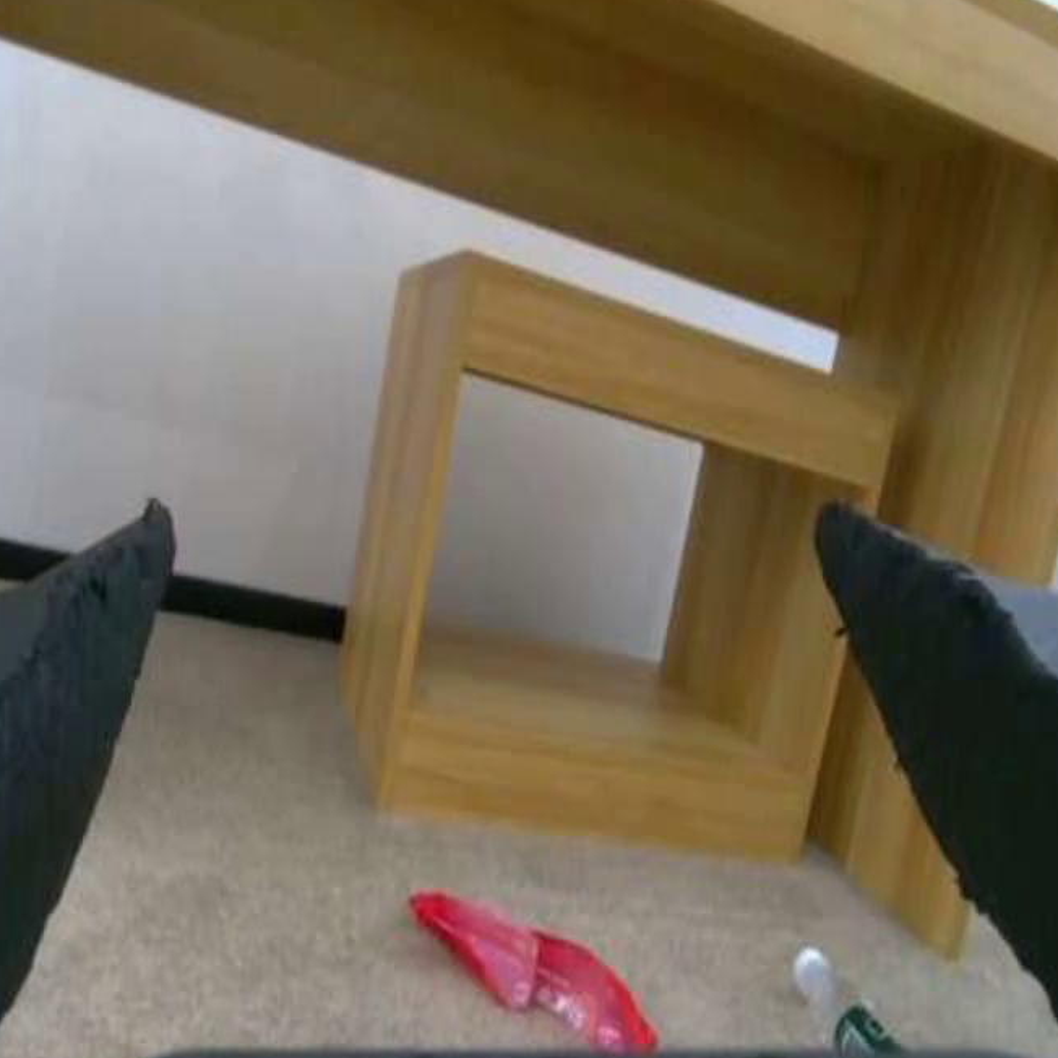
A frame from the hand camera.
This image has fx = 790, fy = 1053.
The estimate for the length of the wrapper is 21.5 centimetres.
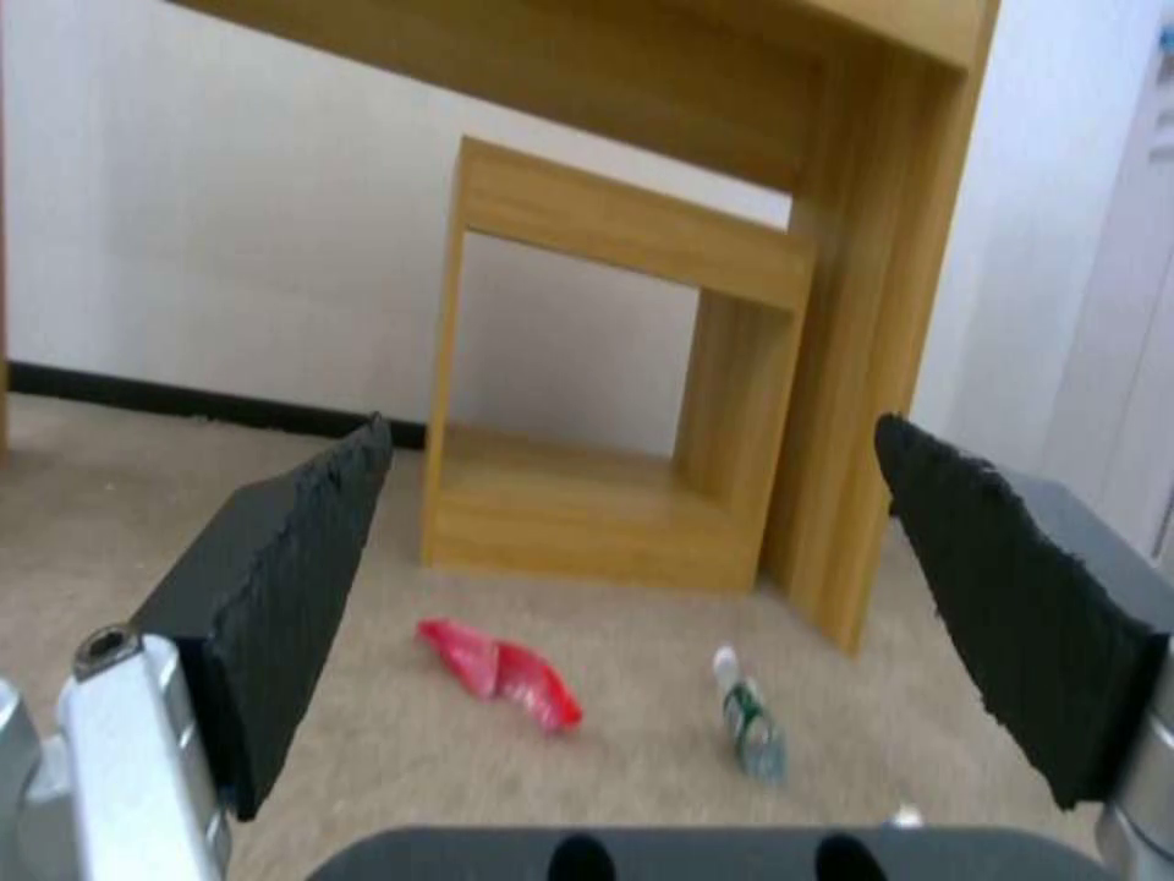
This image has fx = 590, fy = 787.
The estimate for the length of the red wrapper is 21.5 centimetres.
